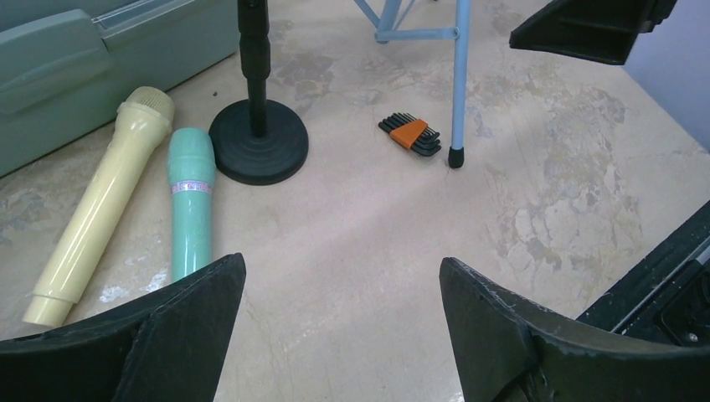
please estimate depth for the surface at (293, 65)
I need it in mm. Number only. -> 473
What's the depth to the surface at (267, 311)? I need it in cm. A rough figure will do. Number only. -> 34
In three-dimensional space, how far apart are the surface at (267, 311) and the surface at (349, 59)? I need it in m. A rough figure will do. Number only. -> 0.35
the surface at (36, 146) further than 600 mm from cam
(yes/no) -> No
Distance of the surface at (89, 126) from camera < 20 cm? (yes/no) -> No
